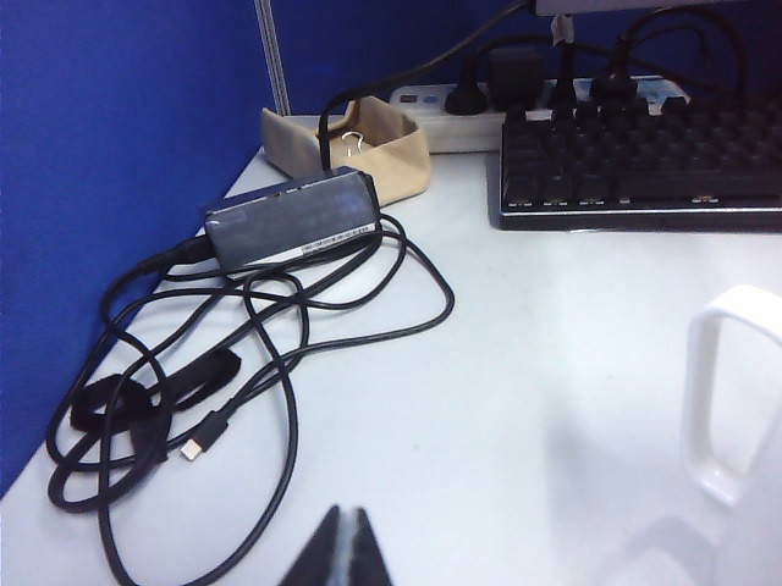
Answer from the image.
the keyboard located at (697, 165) fingertip range:
14.8 inches
